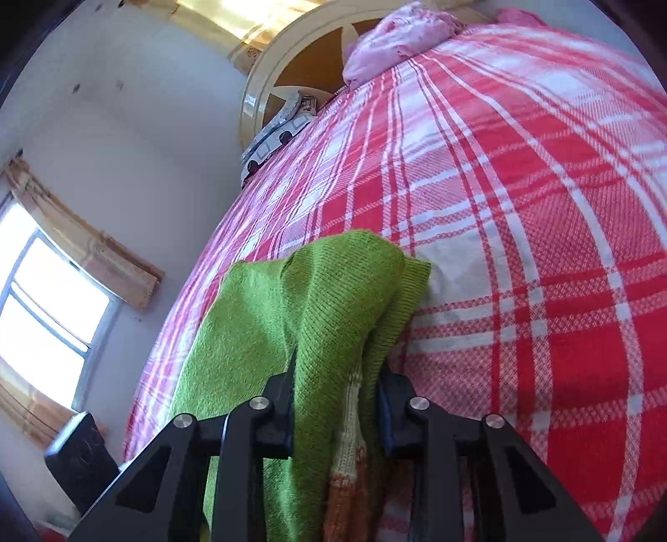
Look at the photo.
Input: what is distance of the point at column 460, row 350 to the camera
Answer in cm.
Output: 9.4 cm
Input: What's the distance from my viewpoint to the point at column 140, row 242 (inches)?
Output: 55.2 in
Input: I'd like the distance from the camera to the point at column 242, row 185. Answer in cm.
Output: 131.9 cm
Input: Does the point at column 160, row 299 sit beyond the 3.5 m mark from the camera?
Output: no
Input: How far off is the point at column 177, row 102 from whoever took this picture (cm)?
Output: 128.1 cm
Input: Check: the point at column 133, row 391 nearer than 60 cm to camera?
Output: no
